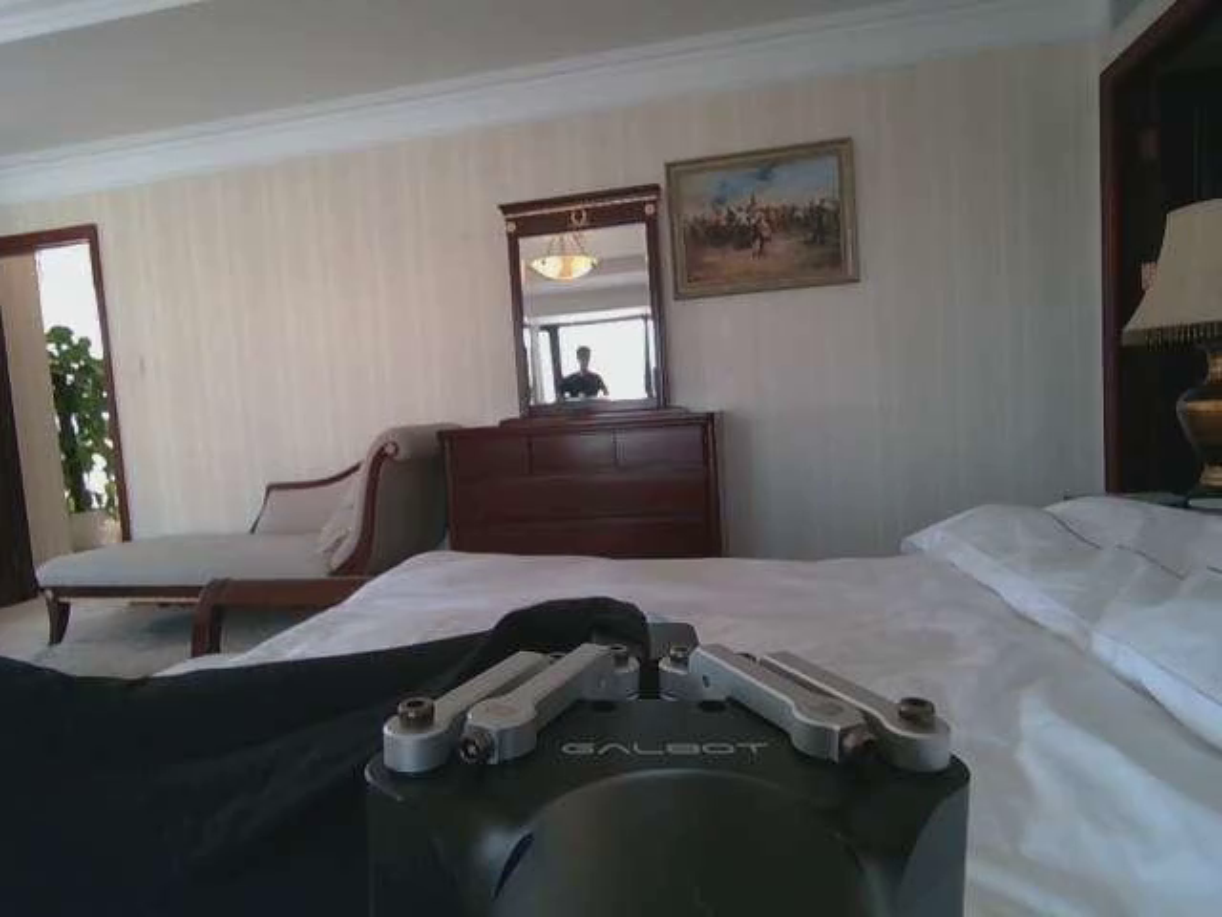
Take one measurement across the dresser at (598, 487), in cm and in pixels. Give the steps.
Real size ~ 113.2 cm
Edges: (449, 495), (717, 481)
Size in pixels = sqrt((717 - 449)**2 + (495 - 481)**2) = 268 px
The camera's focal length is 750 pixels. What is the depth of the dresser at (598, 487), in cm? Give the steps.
Distance from the camera = focal length * real size / size in pixels = 750 * 113.2 / 268 = 316.8 cm
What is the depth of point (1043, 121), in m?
3.033
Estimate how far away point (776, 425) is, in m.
3.363
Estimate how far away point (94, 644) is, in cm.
334.5
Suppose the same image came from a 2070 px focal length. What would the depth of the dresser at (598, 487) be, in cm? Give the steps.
Distance from the camera = focal length * real size / size in pixels = 2070 * 113.2 / 268 = 874.3 cm
